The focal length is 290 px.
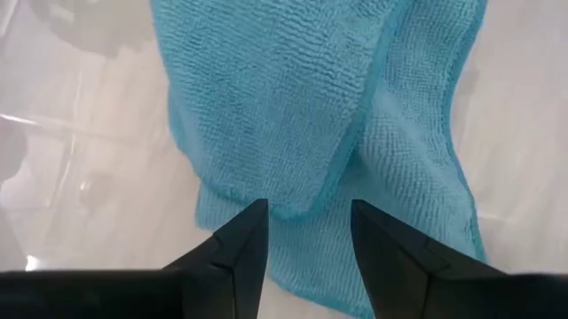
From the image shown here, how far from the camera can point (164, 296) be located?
0.116 ft

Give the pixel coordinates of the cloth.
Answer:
(337, 133)

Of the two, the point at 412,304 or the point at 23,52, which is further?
the point at 23,52

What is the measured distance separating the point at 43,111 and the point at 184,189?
0.112 meters

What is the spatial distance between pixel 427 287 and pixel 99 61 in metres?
0.219

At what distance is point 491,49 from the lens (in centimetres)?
16.7

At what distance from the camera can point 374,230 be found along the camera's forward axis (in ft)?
0.274

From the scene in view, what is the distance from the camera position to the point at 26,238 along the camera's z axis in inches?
7.66

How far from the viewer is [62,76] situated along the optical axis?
0.191 m

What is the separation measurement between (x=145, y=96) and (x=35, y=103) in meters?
0.079

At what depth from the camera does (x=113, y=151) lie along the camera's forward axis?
0.625 feet

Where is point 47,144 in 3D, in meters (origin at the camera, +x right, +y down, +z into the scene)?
(-0.163, -0.011, 0.196)

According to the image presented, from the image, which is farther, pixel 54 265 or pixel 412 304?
pixel 54 265

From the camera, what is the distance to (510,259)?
0.504ft

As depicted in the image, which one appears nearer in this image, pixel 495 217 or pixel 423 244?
pixel 423 244

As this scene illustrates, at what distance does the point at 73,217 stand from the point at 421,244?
0.215 metres

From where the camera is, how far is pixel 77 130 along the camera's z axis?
192 millimetres

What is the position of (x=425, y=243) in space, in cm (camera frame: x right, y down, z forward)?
(3.5, 2.0, 7.1)
